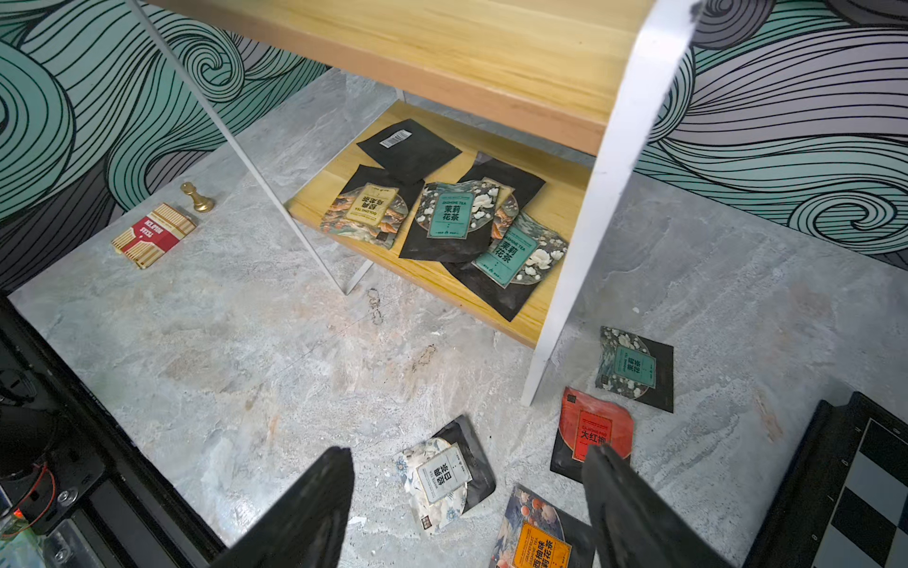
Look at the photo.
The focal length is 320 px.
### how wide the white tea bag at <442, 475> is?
approx. 0.090m

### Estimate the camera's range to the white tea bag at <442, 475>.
approx. 0.342m

